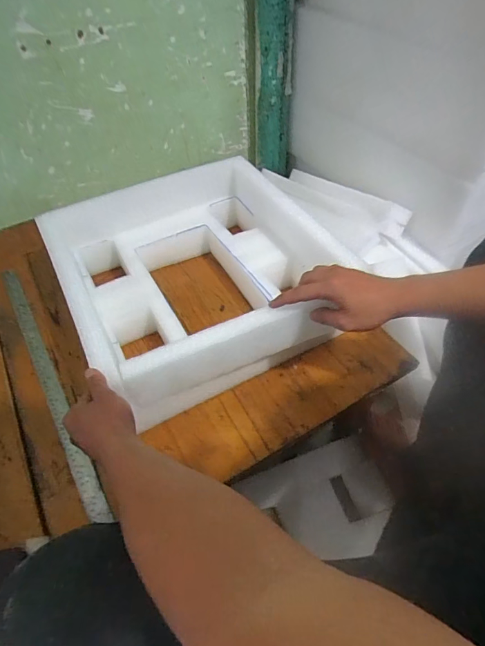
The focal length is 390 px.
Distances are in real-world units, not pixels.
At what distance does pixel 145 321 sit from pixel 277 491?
407 mm

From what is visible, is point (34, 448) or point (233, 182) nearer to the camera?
point (34, 448)

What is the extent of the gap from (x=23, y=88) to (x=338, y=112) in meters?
0.757

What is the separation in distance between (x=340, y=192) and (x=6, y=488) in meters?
0.849

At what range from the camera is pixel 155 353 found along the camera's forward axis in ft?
1.661

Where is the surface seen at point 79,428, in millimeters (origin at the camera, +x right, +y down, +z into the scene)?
(-183, 119, 441)

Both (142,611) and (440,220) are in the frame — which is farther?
(440,220)

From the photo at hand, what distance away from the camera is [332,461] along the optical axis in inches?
30.63

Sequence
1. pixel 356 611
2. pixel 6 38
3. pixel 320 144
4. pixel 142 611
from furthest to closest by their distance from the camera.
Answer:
pixel 320 144 > pixel 6 38 > pixel 142 611 > pixel 356 611

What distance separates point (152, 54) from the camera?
0.810 m

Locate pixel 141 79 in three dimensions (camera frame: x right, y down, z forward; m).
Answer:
(-0.213, -0.516, 0.837)

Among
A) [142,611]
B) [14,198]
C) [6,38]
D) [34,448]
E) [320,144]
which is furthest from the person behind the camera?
[320,144]

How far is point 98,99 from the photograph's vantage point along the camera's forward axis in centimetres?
82.3

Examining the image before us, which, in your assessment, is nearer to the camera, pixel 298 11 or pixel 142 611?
pixel 142 611

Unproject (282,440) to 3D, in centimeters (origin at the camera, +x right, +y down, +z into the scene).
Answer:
(5.8, 17.3, 57.9)

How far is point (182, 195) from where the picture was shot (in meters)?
0.788

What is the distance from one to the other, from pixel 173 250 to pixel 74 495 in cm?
47.1

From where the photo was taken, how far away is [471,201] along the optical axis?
77.0 centimetres

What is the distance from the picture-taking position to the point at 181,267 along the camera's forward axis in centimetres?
81.8

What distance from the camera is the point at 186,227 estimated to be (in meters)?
0.779

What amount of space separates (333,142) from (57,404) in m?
0.972

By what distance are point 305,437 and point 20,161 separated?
0.811 metres

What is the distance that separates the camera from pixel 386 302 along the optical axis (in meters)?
0.466
